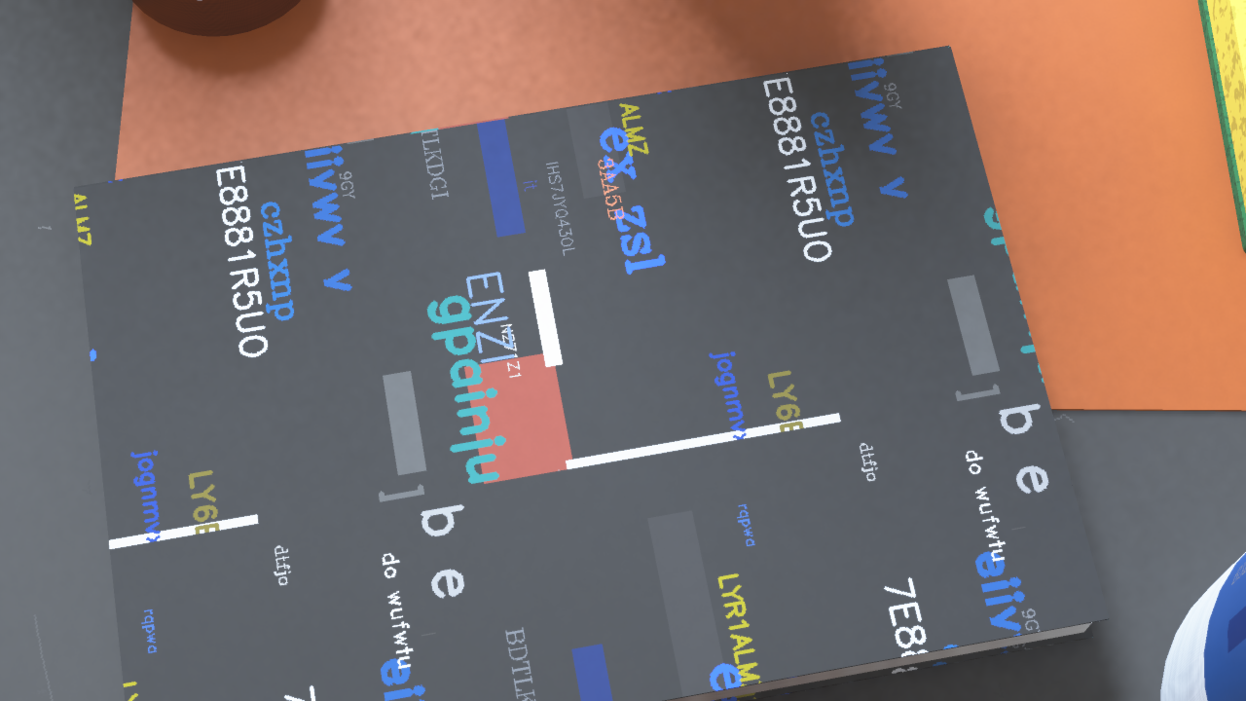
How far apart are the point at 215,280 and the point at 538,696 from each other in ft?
0.439

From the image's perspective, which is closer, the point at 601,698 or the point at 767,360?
the point at 601,698

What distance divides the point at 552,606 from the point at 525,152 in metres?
0.120

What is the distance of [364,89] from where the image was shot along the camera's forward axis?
57.0 cm

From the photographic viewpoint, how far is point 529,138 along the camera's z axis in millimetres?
544

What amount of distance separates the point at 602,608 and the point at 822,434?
0.069m

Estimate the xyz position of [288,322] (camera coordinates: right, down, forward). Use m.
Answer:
(-0.083, -0.007, 0.524)

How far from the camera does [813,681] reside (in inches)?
20.03

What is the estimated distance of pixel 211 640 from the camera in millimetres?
494

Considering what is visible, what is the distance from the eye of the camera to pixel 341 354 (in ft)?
1.710

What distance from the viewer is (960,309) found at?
52.7 cm

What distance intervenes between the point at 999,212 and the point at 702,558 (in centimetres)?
13.0

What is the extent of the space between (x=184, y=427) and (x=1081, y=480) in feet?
0.735

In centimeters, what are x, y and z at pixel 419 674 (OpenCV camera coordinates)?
(-4.8, 7.6, 49.2)

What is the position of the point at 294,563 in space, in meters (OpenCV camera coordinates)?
(-0.078, 0.051, 0.501)

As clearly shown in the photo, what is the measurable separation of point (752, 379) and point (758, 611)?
5.9 centimetres

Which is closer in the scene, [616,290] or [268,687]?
[268,687]

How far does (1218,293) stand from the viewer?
21.63 inches

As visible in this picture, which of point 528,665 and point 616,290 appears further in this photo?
point 616,290

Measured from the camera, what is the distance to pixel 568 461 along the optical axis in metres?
0.511

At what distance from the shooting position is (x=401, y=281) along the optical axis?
528mm
